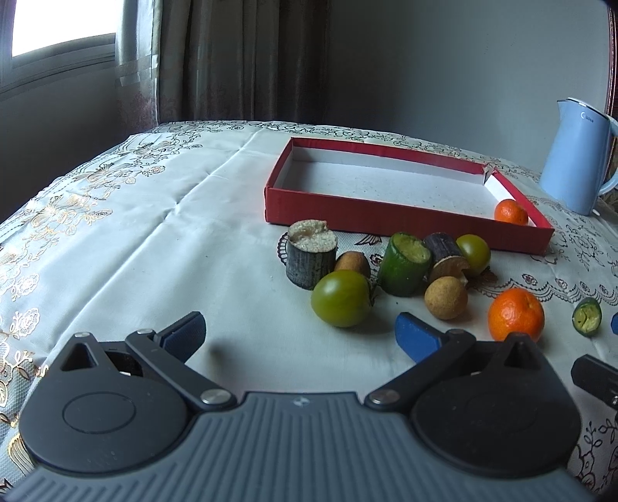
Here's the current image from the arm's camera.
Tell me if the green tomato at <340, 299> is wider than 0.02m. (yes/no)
yes

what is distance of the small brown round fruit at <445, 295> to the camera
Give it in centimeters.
That's 16.3cm.

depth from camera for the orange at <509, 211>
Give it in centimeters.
Approximately 25.1cm.

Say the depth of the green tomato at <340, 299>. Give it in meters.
0.152m.

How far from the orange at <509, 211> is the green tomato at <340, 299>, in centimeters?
I get 23.7cm.

